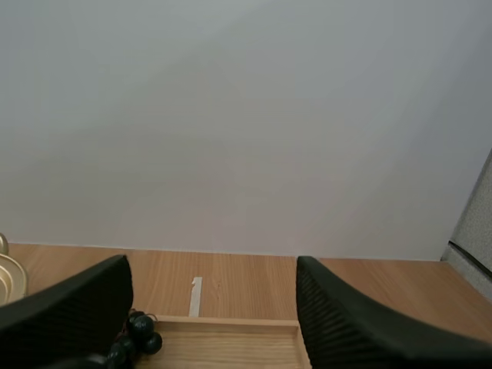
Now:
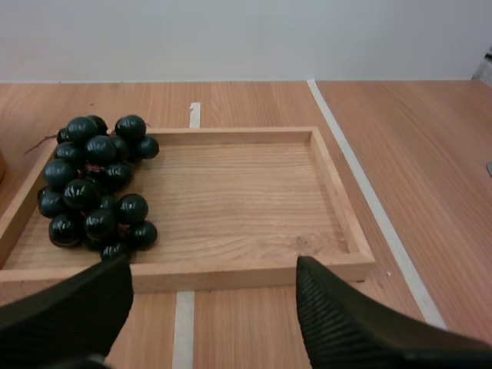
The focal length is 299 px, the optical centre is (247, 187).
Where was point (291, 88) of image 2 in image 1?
[283, 264]
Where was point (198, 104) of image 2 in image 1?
[200, 279]
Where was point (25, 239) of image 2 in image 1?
out of view
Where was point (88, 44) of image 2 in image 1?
[114, 220]
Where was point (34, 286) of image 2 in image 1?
out of view
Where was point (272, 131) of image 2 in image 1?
[263, 324]
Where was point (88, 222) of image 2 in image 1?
out of view
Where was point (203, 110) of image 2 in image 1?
[203, 286]
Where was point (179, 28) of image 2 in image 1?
[192, 213]
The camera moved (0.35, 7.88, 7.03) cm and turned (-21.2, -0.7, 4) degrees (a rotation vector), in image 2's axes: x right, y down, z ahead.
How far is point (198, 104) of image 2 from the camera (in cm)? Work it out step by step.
Match in image 1: (200, 279)
Lens distortion: small
Corrected for the turn = (200, 279) rotated by (21.2, 0.7, -4) degrees = (208, 168)
Disparity in y = 168 − 104 = 64 px
Pixels from centre = 168 − 187 = -19 px
Depth = (focal length × move down − pixels from centre × move ahead) / disparity = (299 × 7.88 − (-19) × 7.03) / 64 = (2356.12 − (-133.57)) / 64 = 2489.69 / 64 = 38.9 cm
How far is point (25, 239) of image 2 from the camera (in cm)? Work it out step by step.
Match in image 1: out of view, so can't triangulate
Estimated depth ≈ 22.1 cm
